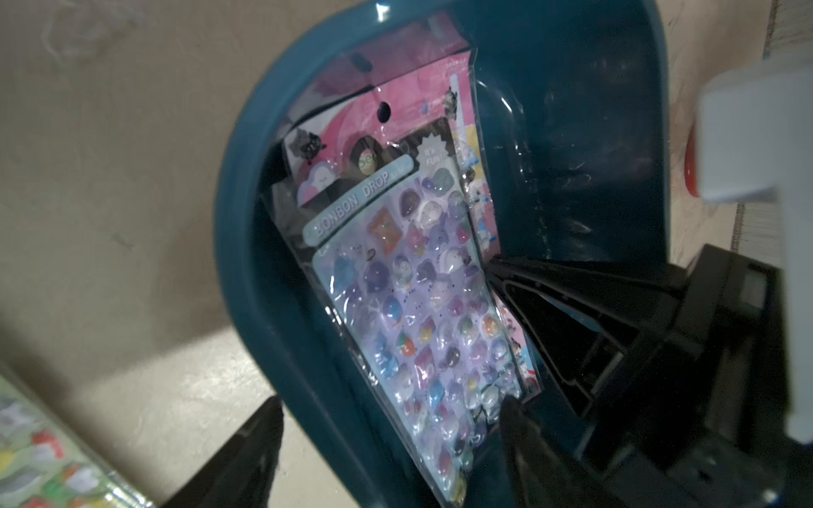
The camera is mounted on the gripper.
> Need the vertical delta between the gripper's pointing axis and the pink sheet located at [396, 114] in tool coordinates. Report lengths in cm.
Up 8.0 cm.
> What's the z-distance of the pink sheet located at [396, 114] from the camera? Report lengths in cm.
11.9 cm.
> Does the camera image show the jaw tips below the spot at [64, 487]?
No.
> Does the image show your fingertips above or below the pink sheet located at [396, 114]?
Below.
